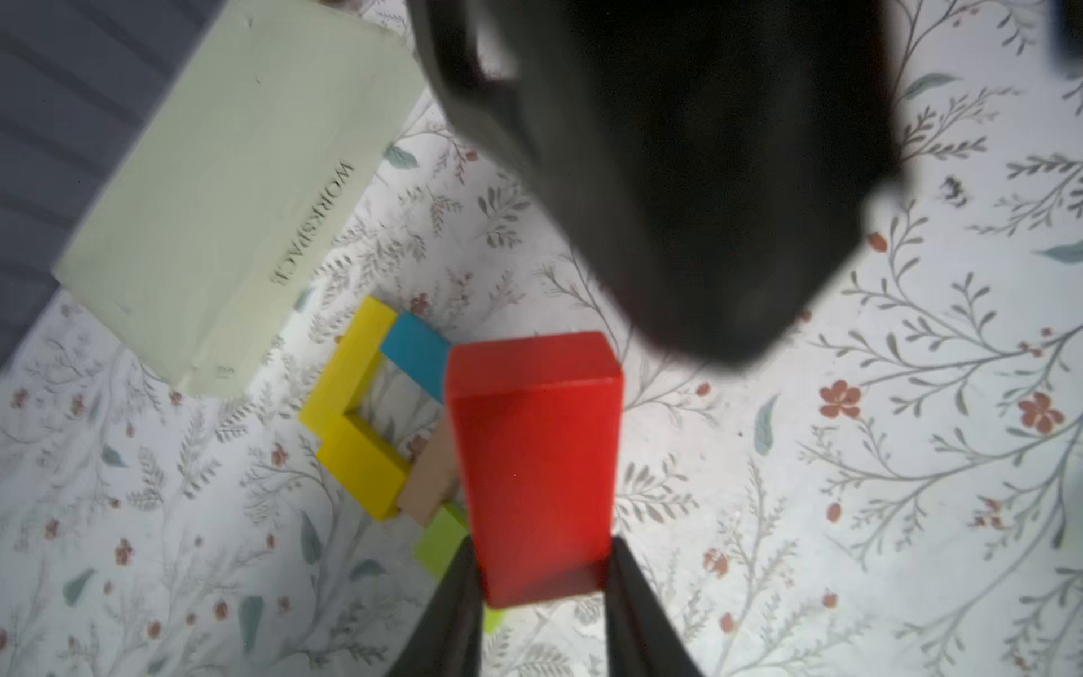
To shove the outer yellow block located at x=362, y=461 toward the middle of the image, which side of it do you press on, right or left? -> left
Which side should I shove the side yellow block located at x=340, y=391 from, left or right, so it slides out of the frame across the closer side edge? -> right
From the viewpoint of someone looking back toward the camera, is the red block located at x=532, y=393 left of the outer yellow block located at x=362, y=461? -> yes
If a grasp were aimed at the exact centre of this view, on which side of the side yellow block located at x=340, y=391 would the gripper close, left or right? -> right
